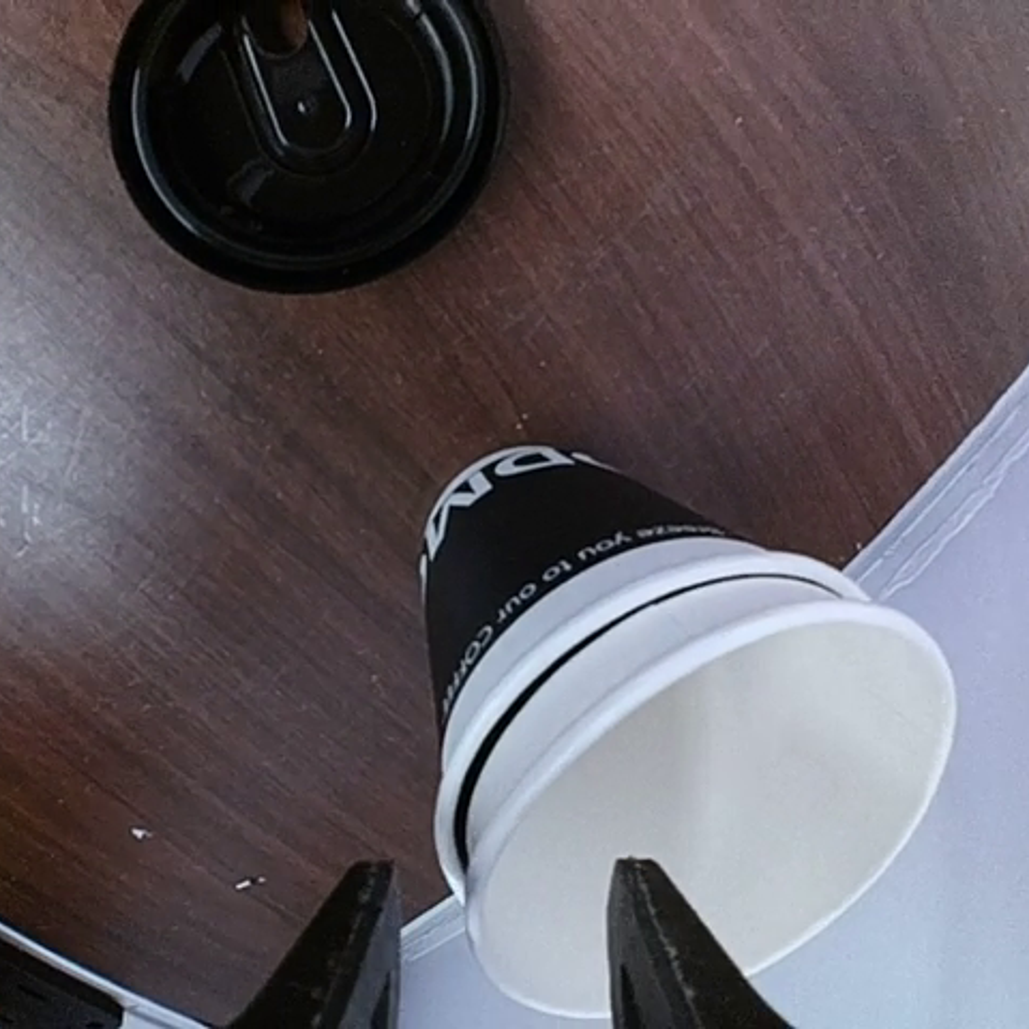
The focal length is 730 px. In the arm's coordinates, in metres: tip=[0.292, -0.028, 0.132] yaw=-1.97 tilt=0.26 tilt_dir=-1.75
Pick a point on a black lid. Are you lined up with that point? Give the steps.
Black lid: at (303, 155)
Where the gripper would land: (492, 864)
Offset right in the picture ≈ -0.016 m
Offset up in the picture ≈ 0.109 m
Picture right, in the arm's axes = (cos(yaw), sin(yaw)) = (cos(-1.97), sin(-1.97)) = (-0.389, -0.921)
Picture up, in the arm's axes = (-sin(yaw), cos(yaw)) = (0.921, -0.389)
Move = offset right × picture right + offset up × picture up = -0.016 × (-0.389, -0.921) + 0.109 × (0.921, -0.389) = (0.107, -0.028) m
Target = tip + move = (0.292, -0.028) + (0.107, -0.028) = (0.399, -0.056) m
Length of the move = √(0.107² + (-0.028)²) = 0.111 m
Lined up (within 0.02 m)? 0.111 ≥ 0.02, so no
